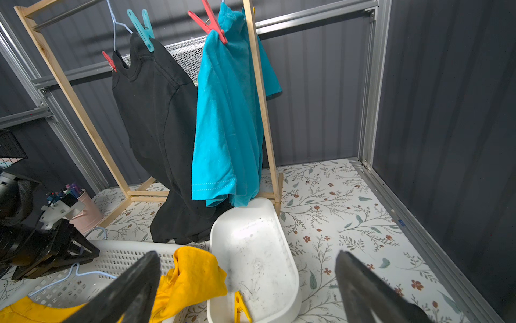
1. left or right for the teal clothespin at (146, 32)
left
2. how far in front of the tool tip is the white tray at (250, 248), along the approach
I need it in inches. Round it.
10 inches
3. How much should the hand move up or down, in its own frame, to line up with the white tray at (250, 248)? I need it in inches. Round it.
down: 12 inches
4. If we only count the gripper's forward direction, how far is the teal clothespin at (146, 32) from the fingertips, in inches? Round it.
11 inches
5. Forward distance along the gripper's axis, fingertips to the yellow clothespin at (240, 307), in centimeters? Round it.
12 centimeters
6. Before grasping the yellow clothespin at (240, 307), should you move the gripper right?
no
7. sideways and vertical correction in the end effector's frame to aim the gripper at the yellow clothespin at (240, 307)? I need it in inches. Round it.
left: 1 inch / down: 12 inches
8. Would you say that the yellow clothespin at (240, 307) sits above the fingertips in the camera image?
no
